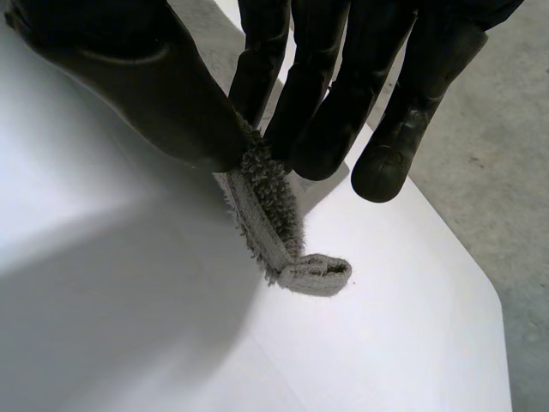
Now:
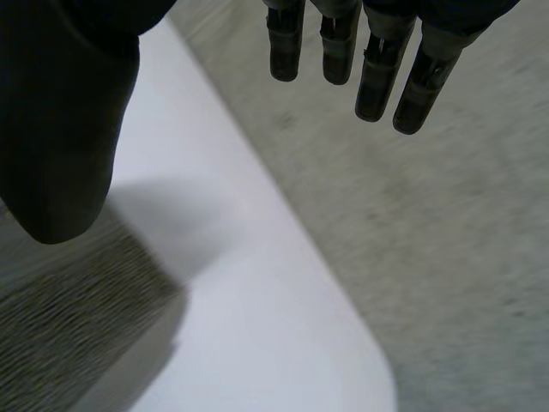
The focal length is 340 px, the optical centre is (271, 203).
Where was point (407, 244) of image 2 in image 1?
[508, 181]
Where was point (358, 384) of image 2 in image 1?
[464, 292]
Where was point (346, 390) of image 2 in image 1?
[454, 292]
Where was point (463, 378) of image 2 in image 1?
out of view
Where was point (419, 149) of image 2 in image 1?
[519, 94]
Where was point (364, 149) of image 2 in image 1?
[464, 101]
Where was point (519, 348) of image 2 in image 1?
out of view
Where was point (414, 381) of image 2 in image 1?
[521, 304]
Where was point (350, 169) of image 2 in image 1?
[451, 120]
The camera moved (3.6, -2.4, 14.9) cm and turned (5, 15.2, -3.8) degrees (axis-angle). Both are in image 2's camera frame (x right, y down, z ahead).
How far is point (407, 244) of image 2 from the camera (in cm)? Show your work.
Same point in image 1: (508, 181)
Lens distortion: small
Without the rotation = (508, 181) rotated by (-5, -15.2, 3.8) degrees = (392, 223)
Shift in y = 223 - 244 = -21 px
Pixels from centre = 223 - 203 = 20 px
Depth = (focal length · move down - pixels from centre · move ahead) / shift = (340 · (-2.4) - 20 · 14.9) / (-21) = (-816 - 298) / (-21) = -1114 / (-21) = 53.0 cm
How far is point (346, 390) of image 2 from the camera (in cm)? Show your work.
Same point in image 1: (454, 292)
Lens distortion: small
Without the rotation = (454, 292) rotated by (-5, -15.2, 3.8) degrees = (347, 323)
Shift in y = 323 - 390 = -67 px
Pixels from centre = 323 - 203 = 120 px
Depth = (focal length · move down - pixels from centre · move ahead) / shift = (340 · (-2.4) - 120 · 14.9) / (-67) = (-816 - 1788) / (-67) = -2604 / (-67) = 38.9 cm
